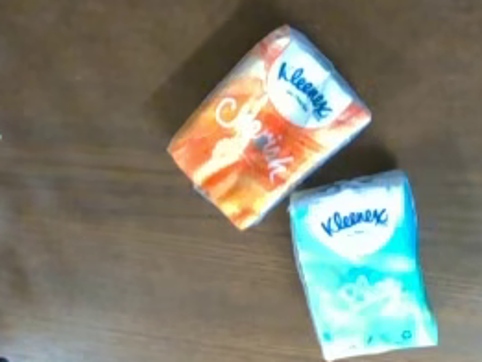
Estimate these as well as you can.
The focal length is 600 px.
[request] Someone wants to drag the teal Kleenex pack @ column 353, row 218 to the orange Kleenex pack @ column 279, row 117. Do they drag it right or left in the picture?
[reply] left
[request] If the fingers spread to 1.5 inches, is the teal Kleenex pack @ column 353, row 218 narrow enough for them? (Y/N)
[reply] N
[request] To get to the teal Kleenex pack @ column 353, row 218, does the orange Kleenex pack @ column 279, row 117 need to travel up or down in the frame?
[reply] down
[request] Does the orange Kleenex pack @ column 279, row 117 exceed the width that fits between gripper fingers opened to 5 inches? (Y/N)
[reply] N
